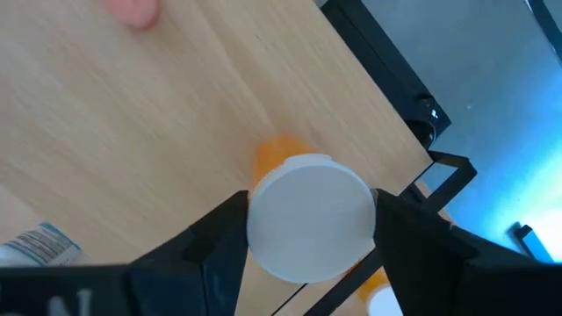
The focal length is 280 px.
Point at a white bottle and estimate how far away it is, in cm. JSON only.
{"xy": [41, 247], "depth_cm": 26.3}
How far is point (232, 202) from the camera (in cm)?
9.3
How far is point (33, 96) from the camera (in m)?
0.146
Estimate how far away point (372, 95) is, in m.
0.178
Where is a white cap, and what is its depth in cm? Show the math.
Position in the image: (311, 216)
Edges: (248, 218), (374, 218)
Size in pixels = 374 - 248 = 126 px
True size ≈ 4.3 cm
Depth = focal length × true size / size in pixels = 280 × 4.3 / 126 = 9.6 cm
